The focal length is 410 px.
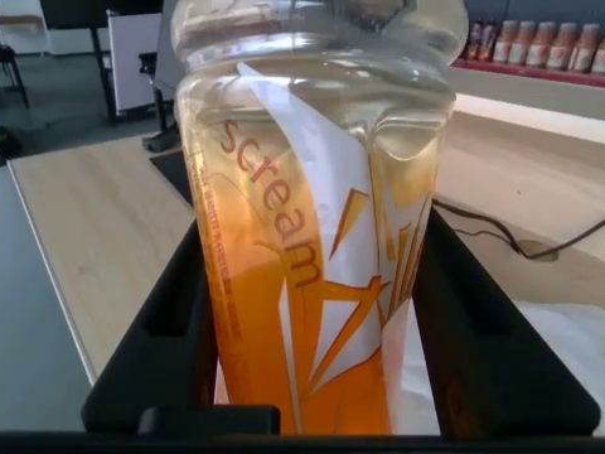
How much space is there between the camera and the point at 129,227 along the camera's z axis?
51.1cm

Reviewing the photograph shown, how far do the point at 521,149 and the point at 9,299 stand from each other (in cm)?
207.3

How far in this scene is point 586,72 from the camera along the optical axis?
61.63 inches

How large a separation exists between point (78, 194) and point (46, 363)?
121.0 cm

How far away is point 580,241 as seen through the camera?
450 mm

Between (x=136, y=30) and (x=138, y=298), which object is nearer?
(x=138, y=298)

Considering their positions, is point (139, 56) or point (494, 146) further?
point (139, 56)

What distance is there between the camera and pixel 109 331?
0.36 m

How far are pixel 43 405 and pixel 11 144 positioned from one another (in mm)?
2554

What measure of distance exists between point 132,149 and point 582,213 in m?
0.71

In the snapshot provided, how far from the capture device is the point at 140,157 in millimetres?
727

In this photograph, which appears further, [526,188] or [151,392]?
[526,188]

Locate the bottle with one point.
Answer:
(319, 252)

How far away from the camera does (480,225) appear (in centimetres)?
49.9

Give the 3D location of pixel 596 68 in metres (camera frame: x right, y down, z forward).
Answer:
(1.072, -0.578, 1.534)

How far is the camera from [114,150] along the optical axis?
2.496ft

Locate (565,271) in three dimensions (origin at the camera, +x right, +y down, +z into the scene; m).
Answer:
(0.262, 0.045, 0.419)

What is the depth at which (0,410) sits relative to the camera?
1.31 m

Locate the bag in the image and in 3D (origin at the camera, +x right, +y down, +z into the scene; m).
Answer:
(603,360), at (0.156, 0.069, 0.219)
